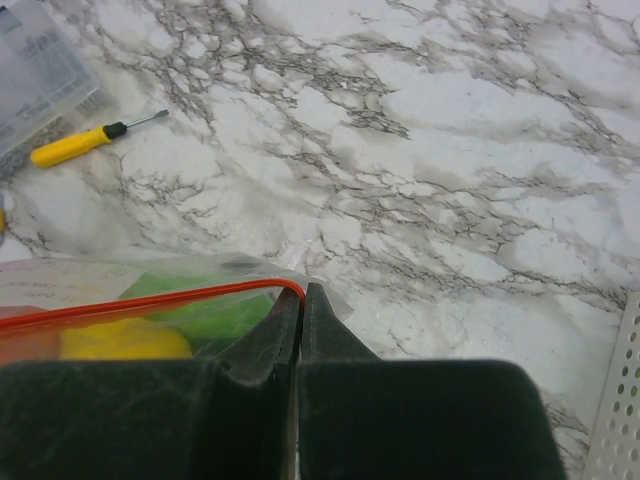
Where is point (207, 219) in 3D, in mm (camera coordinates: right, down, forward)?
(-114, -22, 388)

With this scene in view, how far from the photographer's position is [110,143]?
0.412 metres

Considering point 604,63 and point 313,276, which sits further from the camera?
point 604,63

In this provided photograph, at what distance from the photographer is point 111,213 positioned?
393mm

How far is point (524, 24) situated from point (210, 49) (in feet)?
1.137

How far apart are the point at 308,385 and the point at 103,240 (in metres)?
0.415

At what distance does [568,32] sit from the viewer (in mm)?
420

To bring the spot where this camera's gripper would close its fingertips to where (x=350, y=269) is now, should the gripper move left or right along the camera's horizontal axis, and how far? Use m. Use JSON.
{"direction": "right", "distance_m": 0.032}

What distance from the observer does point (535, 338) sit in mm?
348

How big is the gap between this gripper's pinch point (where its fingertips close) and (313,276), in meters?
0.221

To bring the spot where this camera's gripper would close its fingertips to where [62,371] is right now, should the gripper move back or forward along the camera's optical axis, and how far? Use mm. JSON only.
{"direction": "back", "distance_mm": 115}

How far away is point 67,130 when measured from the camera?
415 mm

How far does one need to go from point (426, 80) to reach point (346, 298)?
0.245 metres

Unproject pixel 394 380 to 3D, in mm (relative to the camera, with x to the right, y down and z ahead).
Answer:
(6, 12, 33)

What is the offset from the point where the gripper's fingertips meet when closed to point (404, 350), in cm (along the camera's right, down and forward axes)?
(7.9, 7.7, 20.2)

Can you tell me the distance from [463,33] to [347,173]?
0.208 m

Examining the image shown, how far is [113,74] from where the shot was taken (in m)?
0.432

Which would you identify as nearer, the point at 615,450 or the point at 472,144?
the point at 615,450

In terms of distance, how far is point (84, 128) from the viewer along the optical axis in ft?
1.369

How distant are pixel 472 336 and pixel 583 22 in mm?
363

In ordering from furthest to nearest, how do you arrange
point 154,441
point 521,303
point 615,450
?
point 521,303
point 615,450
point 154,441

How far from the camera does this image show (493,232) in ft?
1.221

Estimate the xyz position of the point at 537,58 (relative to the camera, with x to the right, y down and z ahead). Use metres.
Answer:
(0.229, -0.196, 0.414)

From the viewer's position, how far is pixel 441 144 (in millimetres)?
395

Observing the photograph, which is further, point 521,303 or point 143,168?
point 143,168

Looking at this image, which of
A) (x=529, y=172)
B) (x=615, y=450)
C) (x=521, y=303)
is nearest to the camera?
(x=615, y=450)

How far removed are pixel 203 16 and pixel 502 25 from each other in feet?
1.097
